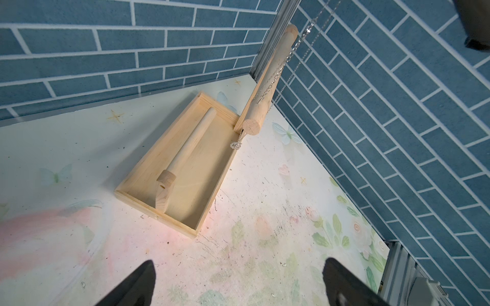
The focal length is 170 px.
Do you know how far the fingertips are from the jewelry display stand at (156, 214) (m)? -> 0.235 meters from the fingertips.
